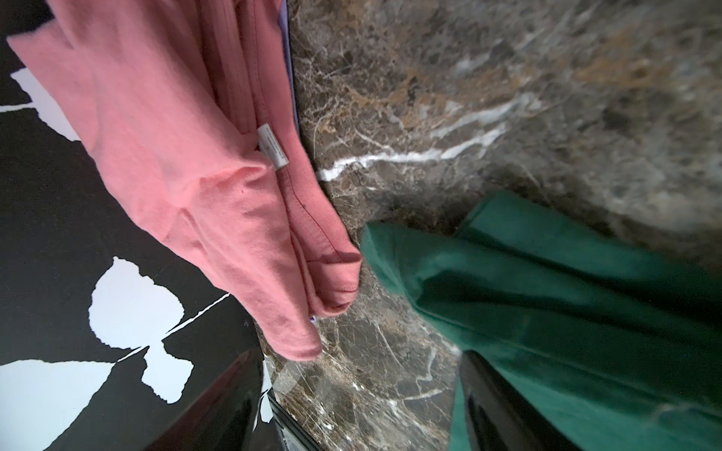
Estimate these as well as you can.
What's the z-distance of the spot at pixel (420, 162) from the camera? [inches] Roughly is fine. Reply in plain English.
Roughly 5 inches from the viewpoint.
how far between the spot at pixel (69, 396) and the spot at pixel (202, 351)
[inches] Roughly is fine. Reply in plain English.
It's about 5 inches.
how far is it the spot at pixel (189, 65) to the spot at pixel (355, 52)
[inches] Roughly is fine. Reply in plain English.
Somewhere around 3 inches.
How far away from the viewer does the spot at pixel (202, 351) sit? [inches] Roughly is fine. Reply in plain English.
About 14 inches.
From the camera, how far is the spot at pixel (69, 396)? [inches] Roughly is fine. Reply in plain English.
Roughly 10 inches.
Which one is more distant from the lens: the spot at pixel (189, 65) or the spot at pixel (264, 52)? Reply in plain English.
Probably the spot at pixel (264, 52).
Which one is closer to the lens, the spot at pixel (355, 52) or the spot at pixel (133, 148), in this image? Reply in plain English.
The spot at pixel (355, 52) sits closer.
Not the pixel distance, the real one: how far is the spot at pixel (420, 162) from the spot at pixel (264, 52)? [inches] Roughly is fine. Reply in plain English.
Just about 4 inches.
